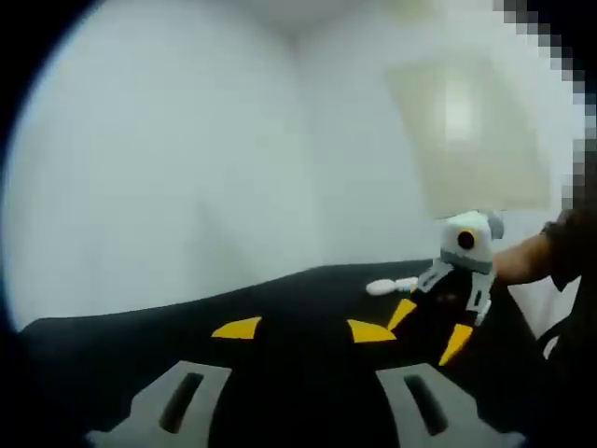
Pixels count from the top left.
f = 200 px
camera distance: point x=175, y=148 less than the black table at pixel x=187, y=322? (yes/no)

no

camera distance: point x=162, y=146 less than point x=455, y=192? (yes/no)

yes

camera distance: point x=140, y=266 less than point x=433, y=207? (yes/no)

yes

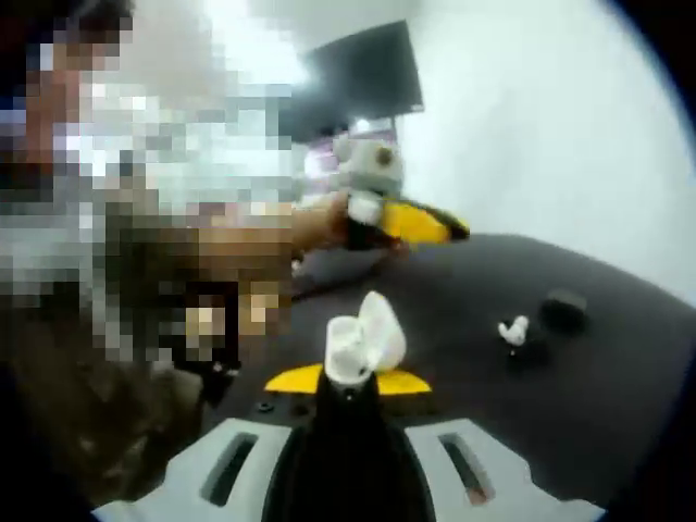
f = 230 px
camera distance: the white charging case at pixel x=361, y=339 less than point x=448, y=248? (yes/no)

yes

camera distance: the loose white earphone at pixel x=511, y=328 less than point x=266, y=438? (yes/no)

no

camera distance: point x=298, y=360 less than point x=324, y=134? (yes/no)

yes

